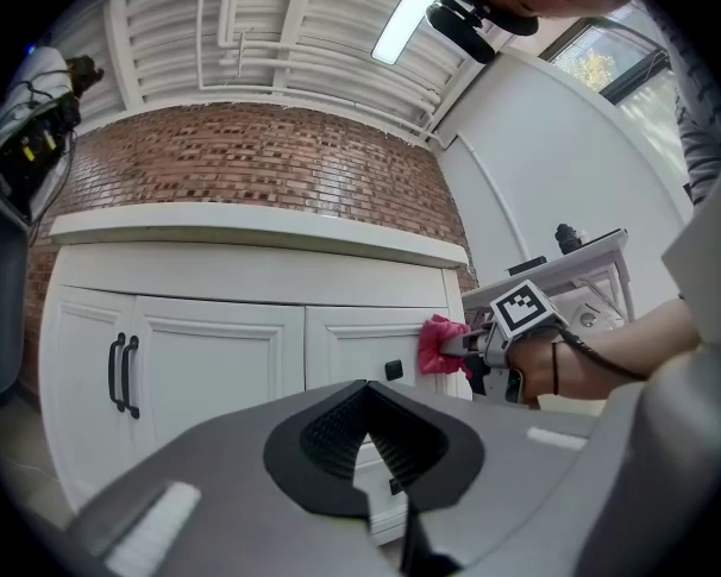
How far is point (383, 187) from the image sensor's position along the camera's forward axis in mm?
1096

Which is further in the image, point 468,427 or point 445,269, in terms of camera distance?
point 445,269

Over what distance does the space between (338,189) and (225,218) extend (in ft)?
2.866

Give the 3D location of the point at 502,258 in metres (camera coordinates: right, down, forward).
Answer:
(0.942, -0.203, 1.004)

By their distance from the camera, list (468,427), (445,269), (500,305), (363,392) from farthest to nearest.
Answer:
(445,269) > (500,305) > (363,392) > (468,427)

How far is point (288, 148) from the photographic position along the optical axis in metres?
0.929

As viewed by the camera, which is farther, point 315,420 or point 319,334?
point 319,334

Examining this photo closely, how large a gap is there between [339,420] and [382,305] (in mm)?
245

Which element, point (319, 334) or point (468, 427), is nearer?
point (468, 427)

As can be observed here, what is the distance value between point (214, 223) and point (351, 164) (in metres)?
1.129

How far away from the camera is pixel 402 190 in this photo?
1155mm

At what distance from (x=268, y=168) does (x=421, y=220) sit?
992 millimetres

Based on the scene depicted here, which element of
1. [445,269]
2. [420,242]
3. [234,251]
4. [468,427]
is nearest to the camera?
[468,427]

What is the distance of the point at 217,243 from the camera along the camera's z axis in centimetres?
24.2

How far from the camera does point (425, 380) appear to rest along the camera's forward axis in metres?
0.299

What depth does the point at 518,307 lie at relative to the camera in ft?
0.619

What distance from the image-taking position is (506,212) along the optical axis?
0.947 metres

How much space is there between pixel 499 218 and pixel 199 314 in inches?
60.43

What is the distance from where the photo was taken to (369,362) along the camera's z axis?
0.276 meters

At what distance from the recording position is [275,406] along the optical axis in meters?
0.071

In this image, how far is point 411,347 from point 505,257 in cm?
114.2

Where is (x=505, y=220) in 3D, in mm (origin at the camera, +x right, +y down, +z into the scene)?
(974, -465, 982)

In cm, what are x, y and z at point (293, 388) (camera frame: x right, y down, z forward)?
(-9.5, 14.1, 22.6)
